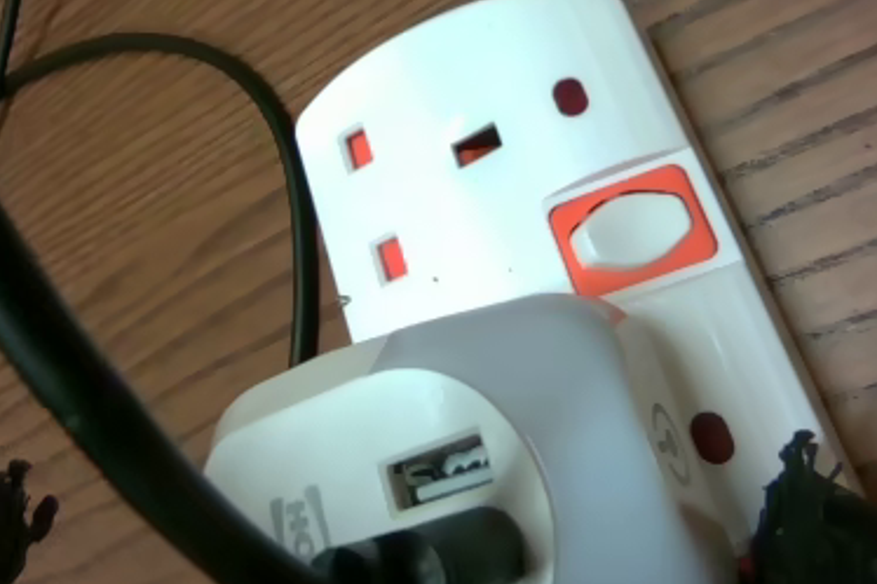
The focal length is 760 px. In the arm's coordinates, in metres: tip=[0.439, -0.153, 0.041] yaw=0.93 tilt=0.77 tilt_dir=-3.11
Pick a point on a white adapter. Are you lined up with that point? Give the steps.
White adapter: at (427, 491)
Where the gripper would land if it went straight down: (394, 505)
Offset right in the image ~ 0.007 m
Offset up in the image ~ 0.003 m
Image right, in the arm's axes = (cos(yaw), sin(yaw)) = (cos(0.93), sin(0.93)) = (0.598, 0.802)
Image up, in the arm's axes = (-sin(yaw), cos(yaw)) = (-0.802, 0.598)
Move = offset right * image right + offset up * image up = 0.007 * (0.598, 0.802) + 0.003 * (-0.802, 0.598) = (0.002, 0.007) m
New position = tip + move = (0.439, -0.153) + (0.002, 0.007) = (0.441, -0.146) m
Length of the move = sqrt(0.002**2 + 0.007**2) = 0.007 m
Lined up (within 0.02 m)? 0.007 < 0.02, so yes
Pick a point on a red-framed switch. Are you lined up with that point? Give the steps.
Red-framed switch: at (634, 235)
Where the gripper would land if it went straight down: (394, 505)
Offset right in the image ~ 0.023 m
Offset up in the image ~ 0.036 m
Image right, in the arm's axes = (cos(yaw), sin(yaw)) = (cos(0.93), sin(0.93)) = (0.598, 0.802)
Image up, in the arm's axes = (-sin(yaw), cos(yaw)) = (-0.802, 0.598)
Move = offset right * image right + offset up * image up = 0.023 * (0.598, 0.802) + 0.036 * (-0.802, 0.598) = (-0.015, 0.040) m
New position = tip + move = (0.439, -0.153) + (-0.015, 0.040) = (0.424, -0.113) m
Length of the move = sqrt((-0.015)**2 + 0.040**2) = 0.043 m
Lined up (within 0.02 m)? 0.043 >= 0.02, so no
